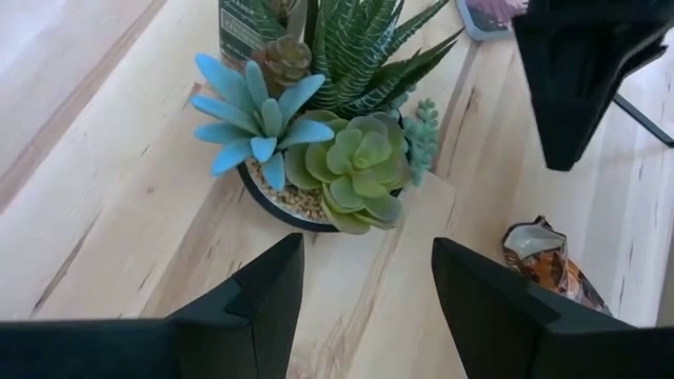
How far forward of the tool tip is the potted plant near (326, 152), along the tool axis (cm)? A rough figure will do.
I'd say 6 cm.
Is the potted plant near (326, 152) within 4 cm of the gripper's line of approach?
yep
